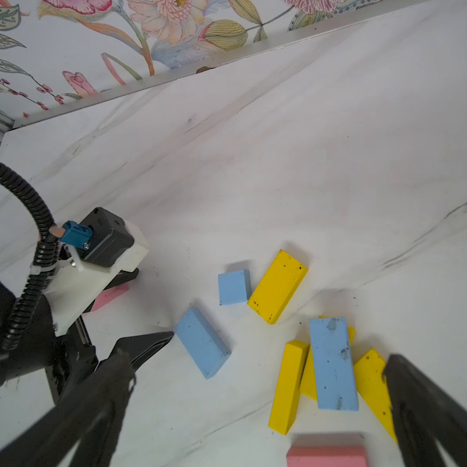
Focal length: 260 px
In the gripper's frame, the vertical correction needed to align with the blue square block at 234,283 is 3.2 inches down.
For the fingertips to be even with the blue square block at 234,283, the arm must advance 5.9 inches.
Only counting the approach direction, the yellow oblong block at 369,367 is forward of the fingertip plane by 2.9 inches.
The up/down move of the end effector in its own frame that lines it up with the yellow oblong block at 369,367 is 3.8 inches down.
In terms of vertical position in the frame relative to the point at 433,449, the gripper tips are further up.
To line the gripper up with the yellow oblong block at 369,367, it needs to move 3.5 inches to the right.
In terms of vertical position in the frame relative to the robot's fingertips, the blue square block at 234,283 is further up.
